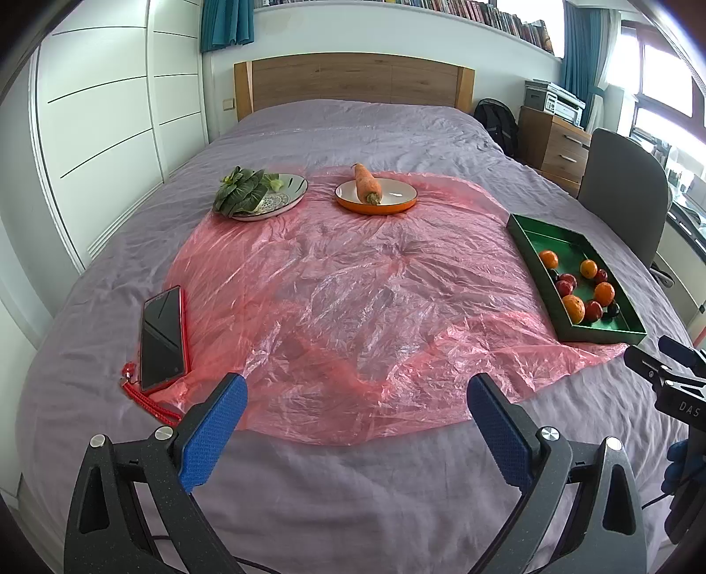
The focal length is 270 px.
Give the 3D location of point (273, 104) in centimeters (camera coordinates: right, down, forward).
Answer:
(-51.4, -123.1, 134.9)

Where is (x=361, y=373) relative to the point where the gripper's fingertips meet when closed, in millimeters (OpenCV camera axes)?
(7, 35, 114)

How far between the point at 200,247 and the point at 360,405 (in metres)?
0.357

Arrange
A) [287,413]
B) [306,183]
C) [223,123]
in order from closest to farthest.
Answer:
[287,413] → [306,183] → [223,123]

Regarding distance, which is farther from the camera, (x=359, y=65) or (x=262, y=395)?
(x=359, y=65)

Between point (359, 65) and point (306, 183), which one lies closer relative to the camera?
point (306, 183)

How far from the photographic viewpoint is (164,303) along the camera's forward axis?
313mm

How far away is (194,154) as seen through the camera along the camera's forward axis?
1327 millimetres

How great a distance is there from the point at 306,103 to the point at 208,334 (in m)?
1.431

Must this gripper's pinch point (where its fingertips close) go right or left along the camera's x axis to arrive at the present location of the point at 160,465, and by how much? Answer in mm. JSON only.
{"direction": "left", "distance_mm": 52}

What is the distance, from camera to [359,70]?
123.3 centimetres

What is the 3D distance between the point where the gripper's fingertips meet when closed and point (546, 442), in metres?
0.094

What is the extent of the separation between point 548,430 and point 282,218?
48.8 cm

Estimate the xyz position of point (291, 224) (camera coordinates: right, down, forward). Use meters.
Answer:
(-0.109, -0.129, 0.453)

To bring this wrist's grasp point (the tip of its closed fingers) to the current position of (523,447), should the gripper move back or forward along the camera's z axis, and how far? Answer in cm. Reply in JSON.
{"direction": "back", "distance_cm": 7.1}

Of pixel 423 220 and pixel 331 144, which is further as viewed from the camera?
pixel 331 144

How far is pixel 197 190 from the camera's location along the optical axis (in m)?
0.575

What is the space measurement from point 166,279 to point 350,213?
0.345 metres

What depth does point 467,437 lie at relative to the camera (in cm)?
20.5

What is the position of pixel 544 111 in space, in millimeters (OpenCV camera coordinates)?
(1273, -1246, 1149)

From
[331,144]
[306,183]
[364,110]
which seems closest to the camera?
[306,183]

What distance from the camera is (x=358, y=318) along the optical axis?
29.6 centimetres

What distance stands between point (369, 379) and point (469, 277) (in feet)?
0.685

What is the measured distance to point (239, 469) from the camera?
18.2 cm

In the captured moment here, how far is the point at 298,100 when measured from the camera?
1346mm

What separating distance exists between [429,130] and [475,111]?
718 mm

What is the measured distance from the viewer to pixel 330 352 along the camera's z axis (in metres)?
0.263
